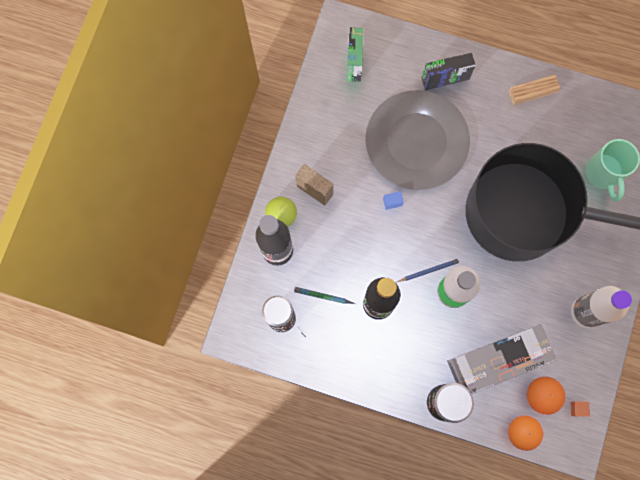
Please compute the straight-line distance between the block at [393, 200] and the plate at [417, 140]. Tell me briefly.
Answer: approx 0.5ft
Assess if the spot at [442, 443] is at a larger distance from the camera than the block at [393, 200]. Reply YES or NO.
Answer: YES
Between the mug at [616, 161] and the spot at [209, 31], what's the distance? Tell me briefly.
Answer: Around 2.8ft, point to point.
